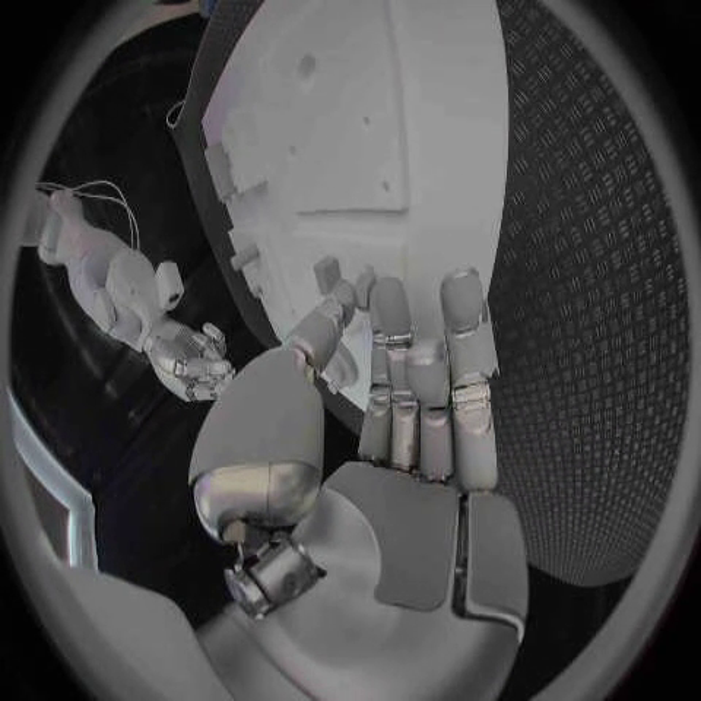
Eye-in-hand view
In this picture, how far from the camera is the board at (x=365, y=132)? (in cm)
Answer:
Around 7.9 cm
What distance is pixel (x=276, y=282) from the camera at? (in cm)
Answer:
Around 24.1 cm
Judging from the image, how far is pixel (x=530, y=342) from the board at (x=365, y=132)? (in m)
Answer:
Around 0.130 m
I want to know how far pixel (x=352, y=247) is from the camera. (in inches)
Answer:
Around 5.1 in
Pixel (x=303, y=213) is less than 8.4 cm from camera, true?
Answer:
No
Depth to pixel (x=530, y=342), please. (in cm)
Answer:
Around 8.7 cm
